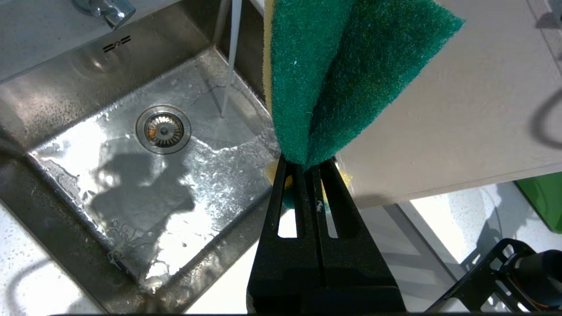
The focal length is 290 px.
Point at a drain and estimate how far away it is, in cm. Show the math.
Pixel: (163, 123)
Edge pixels: (163, 105), (163, 153)
Size in pixels = 153 - 105 = 48 px
True size ~ 11.2 cm
Distance from the camera = focal length * true size / size in pixels = 290 * 11.2 / 48 = 67.7 cm
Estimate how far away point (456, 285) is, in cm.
54.2
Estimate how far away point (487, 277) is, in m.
0.541
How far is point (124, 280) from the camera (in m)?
0.508
